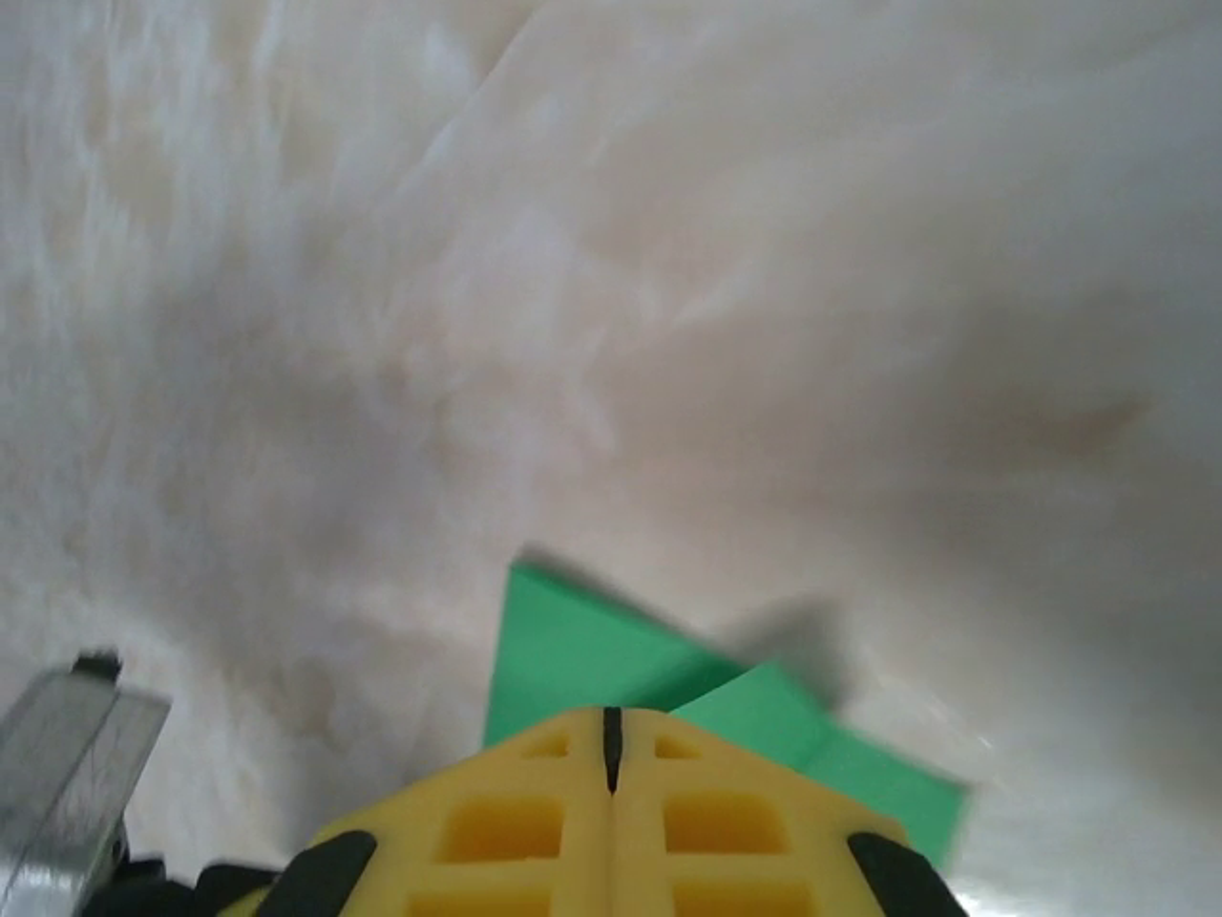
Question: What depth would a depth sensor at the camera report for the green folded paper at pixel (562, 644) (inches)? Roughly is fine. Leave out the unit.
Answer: 6

